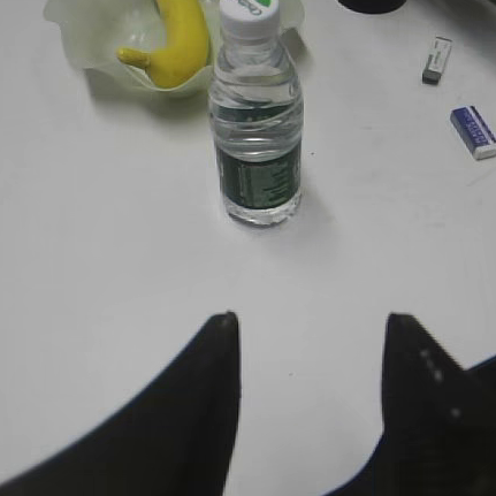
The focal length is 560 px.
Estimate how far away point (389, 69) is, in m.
0.512
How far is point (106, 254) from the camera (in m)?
0.392
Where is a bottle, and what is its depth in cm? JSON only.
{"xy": [258, 130], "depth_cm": 32.5}
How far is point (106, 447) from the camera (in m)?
0.071
